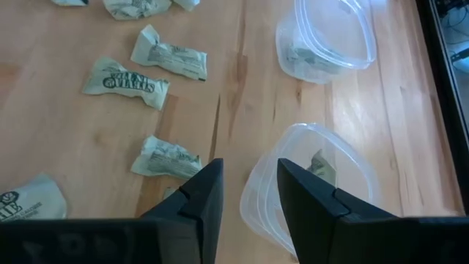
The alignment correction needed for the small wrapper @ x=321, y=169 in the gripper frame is 5.6 centimeters right and 3.4 centimeters down.
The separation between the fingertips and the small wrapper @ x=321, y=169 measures 9.0 centimeters.
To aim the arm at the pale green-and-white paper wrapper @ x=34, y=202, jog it 11.6 centimeters left and 2.4 centimeters down.
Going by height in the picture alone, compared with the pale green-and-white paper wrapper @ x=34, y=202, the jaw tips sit higher.
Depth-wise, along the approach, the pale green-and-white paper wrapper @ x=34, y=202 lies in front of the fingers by 0.9 centimeters.
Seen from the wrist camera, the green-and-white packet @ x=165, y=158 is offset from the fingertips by 5.6 centimeters left.
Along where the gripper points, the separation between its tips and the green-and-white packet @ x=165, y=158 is 4.7 centimeters.
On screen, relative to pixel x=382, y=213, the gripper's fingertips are higher.
